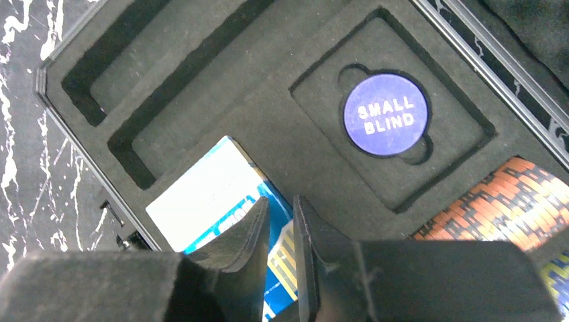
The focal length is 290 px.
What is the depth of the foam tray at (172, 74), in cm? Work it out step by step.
Real size ≈ 26.6 cm
Opposite edges: (60, 125), (523, 125)
Apparent size = 523 − 60 = 463 px
Distance = focal length × real size ÷ apparent size = 290 × 26.6 ÷ 463 = 16.7 cm
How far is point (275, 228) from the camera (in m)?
0.151
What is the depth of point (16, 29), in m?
0.248
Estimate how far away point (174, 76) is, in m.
0.175
